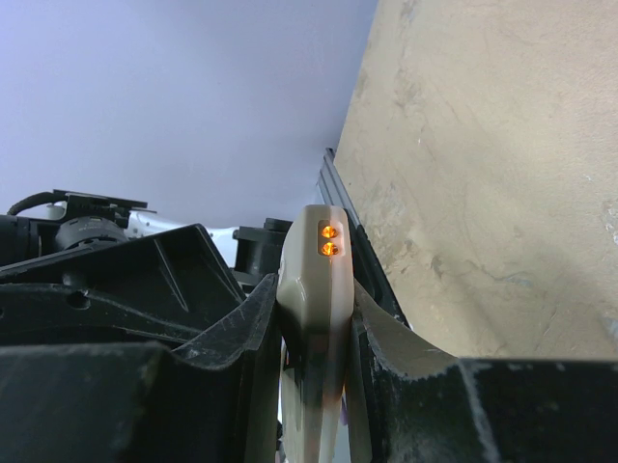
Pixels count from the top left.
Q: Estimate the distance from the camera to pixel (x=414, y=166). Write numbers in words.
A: Thirty-nine centimetres.
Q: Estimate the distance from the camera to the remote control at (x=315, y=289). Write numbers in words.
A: Ten centimetres.
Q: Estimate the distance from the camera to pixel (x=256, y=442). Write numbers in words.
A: Eight centimetres.
